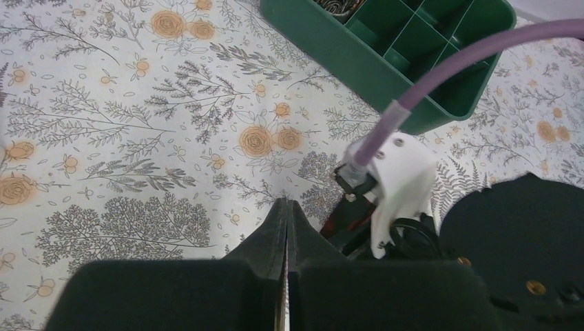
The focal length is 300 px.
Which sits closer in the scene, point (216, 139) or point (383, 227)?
point (383, 227)

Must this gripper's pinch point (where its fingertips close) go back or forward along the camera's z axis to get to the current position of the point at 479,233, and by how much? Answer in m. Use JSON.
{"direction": "back", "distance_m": 0.031}

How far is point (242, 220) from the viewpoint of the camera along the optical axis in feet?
1.073

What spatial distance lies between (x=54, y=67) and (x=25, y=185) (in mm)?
129

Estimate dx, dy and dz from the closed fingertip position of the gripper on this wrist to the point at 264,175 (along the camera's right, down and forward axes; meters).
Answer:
(-0.032, -0.011, 0.197)

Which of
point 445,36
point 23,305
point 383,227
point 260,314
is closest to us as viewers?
point 260,314

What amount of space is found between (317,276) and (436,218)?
41.1 centimetres

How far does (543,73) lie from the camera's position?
536 millimetres

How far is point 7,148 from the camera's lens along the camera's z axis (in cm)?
28.4

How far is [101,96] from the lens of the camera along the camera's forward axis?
31.9cm

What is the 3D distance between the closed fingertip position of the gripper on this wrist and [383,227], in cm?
7.5

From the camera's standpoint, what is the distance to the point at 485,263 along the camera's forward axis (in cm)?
11.2

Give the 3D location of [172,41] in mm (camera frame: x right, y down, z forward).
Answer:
(-147, -155, 357)

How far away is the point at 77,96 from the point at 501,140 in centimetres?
58.2

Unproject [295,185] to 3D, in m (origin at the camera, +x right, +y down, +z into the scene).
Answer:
(0.002, 0.019, 0.354)

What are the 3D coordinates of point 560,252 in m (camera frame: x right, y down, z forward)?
(0.093, 0.029, 0.102)

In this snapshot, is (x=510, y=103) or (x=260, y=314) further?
(x=510, y=103)

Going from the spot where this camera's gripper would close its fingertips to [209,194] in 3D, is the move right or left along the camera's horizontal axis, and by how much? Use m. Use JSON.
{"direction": "left", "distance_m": 0.090}

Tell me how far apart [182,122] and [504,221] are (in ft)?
1.026

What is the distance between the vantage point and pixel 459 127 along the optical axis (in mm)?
448

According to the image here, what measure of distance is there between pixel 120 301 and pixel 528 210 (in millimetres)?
137

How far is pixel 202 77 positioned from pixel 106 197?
170 mm

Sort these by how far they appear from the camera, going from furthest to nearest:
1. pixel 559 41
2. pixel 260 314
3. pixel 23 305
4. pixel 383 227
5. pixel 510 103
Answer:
pixel 559 41, pixel 510 103, pixel 23 305, pixel 383 227, pixel 260 314

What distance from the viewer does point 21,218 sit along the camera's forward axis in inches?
10.76

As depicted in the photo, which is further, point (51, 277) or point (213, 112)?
point (213, 112)

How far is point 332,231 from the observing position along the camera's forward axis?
1.118 feet

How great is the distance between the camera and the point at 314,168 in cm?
36.6
